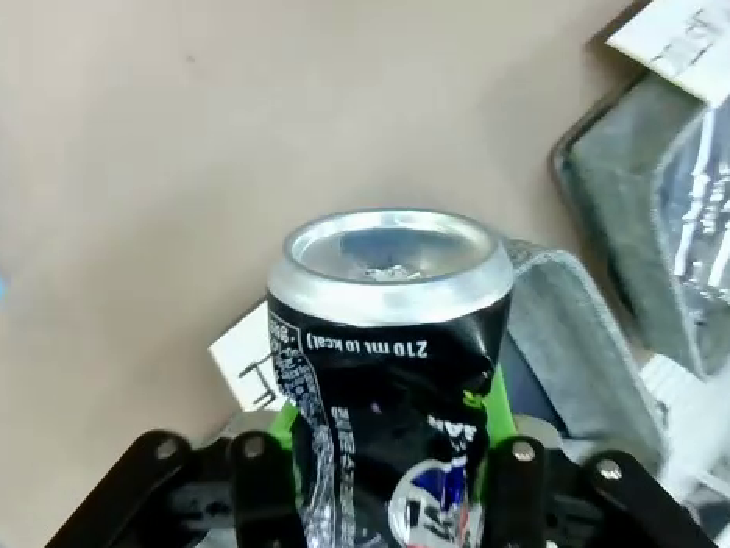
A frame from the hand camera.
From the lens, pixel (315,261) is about 120 mm away.
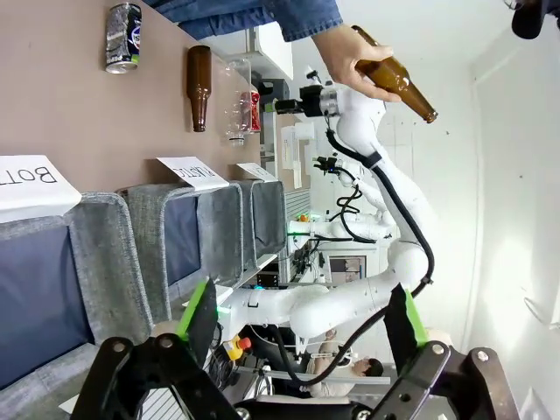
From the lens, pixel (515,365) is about 2191 mm away.
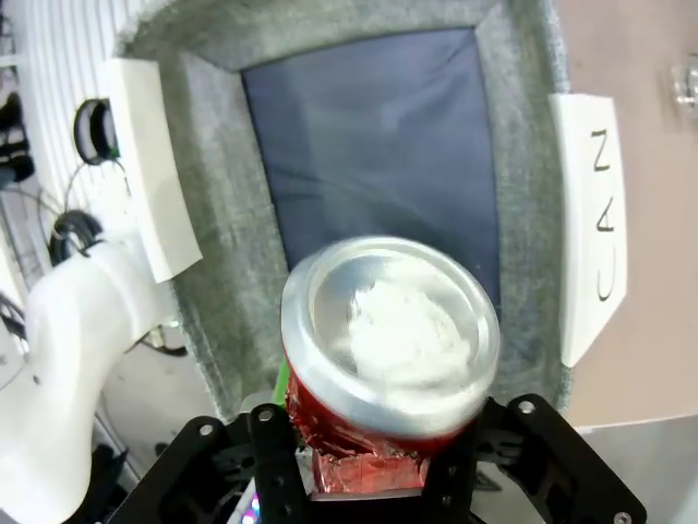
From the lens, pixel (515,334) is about 265 mm away.
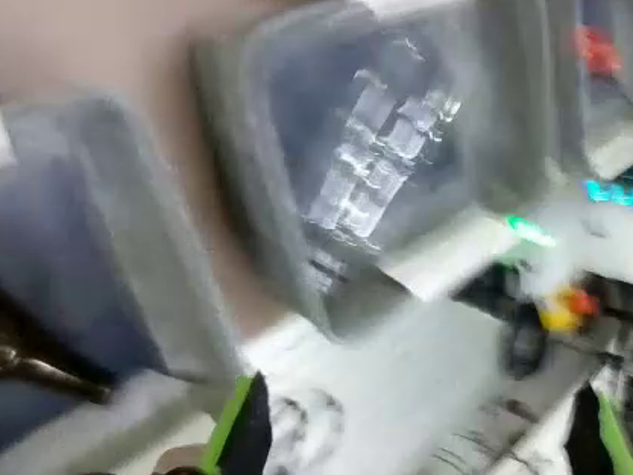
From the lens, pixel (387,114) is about 476 mm away.
